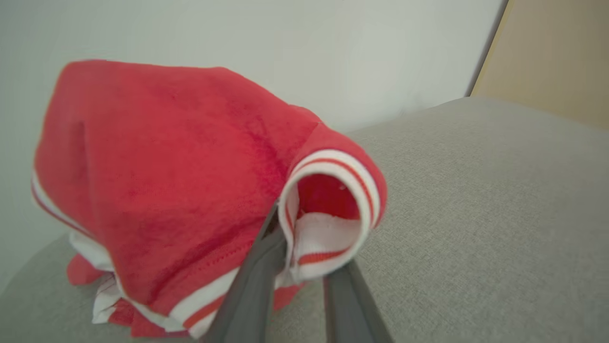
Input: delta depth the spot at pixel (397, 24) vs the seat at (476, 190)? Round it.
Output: Approx. 25 centimeters
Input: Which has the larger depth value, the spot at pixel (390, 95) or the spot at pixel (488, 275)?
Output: The spot at pixel (390, 95)
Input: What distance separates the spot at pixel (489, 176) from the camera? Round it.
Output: Approx. 23 centimeters
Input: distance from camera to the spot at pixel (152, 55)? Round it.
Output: Approx. 27 centimeters
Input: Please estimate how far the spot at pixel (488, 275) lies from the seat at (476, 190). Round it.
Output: Approx. 10 centimeters
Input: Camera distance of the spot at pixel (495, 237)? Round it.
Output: Approx. 16 centimeters
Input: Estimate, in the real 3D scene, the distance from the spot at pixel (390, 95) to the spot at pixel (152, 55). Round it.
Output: Approx. 48 centimeters
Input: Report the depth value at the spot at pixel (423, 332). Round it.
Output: Approx. 12 centimeters
